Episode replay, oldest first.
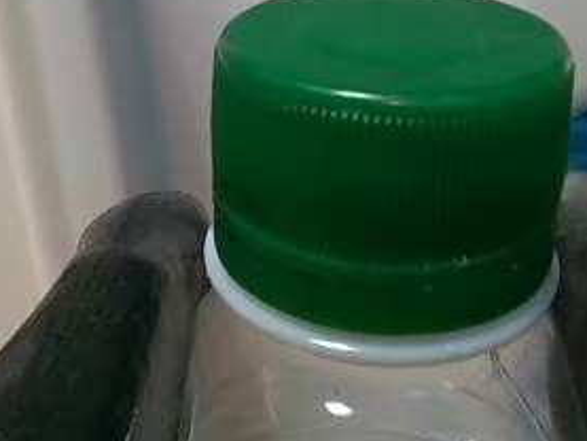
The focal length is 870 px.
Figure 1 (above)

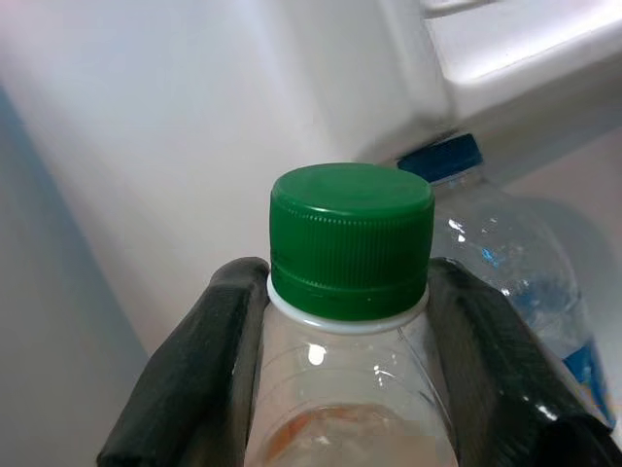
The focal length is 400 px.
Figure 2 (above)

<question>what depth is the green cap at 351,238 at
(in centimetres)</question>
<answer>About 6.4 cm.</answer>
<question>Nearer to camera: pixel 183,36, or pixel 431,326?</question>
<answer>Pixel 431,326.</answer>
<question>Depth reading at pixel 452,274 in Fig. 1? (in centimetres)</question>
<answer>About 6.8 cm.</answer>
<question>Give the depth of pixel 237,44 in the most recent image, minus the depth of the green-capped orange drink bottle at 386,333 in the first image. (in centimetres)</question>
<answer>6.8 cm.</answer>
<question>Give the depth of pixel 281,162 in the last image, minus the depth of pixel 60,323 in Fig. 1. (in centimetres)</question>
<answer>8.1 cm.</answer>
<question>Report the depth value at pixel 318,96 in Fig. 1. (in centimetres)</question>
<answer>About 6.2 cm.</answer>
